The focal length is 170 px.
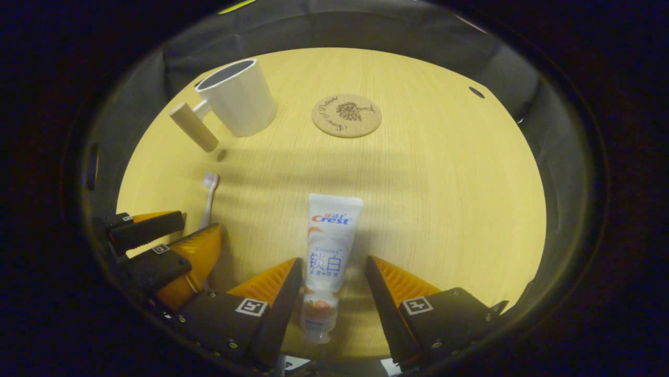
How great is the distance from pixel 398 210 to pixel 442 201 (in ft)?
0.200

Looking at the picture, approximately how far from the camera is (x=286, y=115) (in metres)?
0.215

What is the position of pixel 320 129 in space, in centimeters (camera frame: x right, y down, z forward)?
(-1.9, -9.3, 20.1)

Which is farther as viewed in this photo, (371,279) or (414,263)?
(414,263)

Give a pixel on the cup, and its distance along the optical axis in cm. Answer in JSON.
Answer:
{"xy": [238, 99], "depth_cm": 13.2}

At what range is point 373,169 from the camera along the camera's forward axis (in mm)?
184

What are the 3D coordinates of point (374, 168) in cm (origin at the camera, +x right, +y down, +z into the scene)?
(4.4, -3.1, 18.4)

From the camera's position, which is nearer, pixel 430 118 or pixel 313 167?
pixel 313 167

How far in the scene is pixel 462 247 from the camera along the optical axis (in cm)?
15.0

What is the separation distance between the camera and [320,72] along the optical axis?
0.855ft

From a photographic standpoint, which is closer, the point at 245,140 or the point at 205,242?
the point at 205,242

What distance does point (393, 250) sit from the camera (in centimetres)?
15.5

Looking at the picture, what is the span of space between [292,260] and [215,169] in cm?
17.7

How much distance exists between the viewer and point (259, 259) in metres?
0.155

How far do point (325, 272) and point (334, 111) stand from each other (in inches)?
8.65

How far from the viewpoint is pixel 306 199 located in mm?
175

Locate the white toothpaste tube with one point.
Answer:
[326,256]

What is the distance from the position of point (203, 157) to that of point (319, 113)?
197 mm

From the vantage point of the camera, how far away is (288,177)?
0.602 feet
